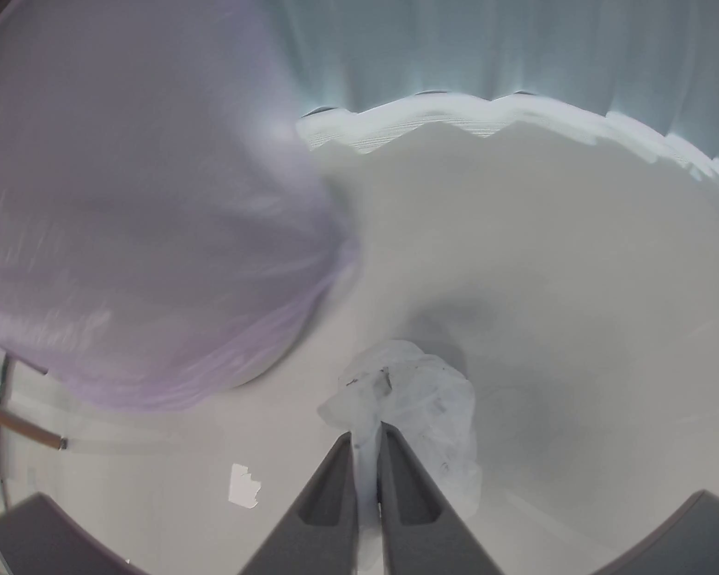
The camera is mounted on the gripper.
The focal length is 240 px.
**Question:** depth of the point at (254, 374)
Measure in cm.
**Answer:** Looks like 18.0 cm.

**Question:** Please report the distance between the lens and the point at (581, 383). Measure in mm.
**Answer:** That's 116 mm.

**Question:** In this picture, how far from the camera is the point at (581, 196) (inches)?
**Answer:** Approximately 8.0 in.

